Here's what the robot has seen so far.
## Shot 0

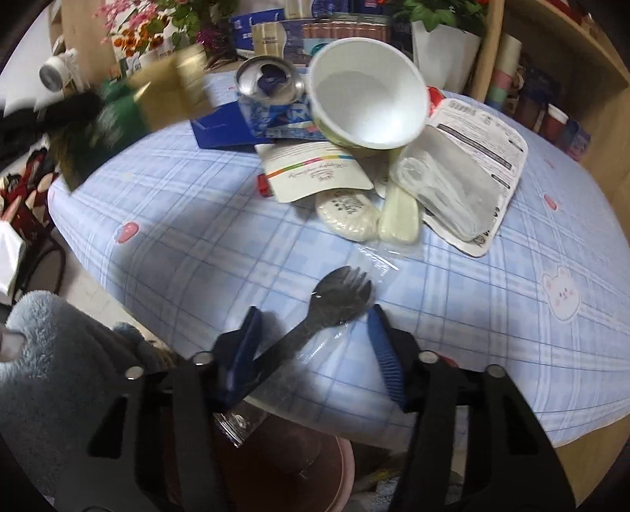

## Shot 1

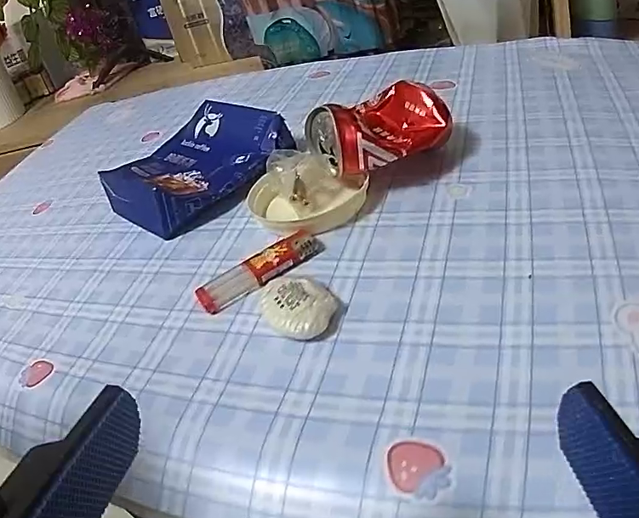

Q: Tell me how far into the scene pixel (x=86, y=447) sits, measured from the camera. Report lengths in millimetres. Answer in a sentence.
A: It's about 88 millimetres away.
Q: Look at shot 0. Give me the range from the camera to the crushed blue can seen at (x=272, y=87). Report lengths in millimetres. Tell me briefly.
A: Looks like 154 millimetres.
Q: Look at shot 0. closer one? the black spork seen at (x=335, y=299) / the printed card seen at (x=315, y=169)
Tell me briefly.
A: Going with the black spork.
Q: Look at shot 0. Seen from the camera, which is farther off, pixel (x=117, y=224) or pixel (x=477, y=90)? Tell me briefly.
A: Looks like pixel (x=477, y=90).
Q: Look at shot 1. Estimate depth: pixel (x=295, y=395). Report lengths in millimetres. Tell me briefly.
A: 256 millimetres.
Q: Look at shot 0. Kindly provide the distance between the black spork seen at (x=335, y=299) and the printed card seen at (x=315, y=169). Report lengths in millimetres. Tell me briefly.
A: ~89 millimetres
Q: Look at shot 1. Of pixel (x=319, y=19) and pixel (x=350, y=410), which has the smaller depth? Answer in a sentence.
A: The nearer one is pixel (x=350, y=410).
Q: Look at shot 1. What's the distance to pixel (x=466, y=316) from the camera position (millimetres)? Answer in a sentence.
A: I'd say 266 millimetres.
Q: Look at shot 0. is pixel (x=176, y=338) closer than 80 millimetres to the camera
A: No
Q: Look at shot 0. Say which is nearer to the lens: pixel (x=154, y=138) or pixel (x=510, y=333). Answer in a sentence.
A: Pretty sure it's pixel (x=510, y=333).
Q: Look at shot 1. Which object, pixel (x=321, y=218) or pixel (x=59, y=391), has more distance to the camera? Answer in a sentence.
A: Pixel (x=321, y=218) is further.
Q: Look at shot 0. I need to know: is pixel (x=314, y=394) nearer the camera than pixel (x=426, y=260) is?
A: Yes
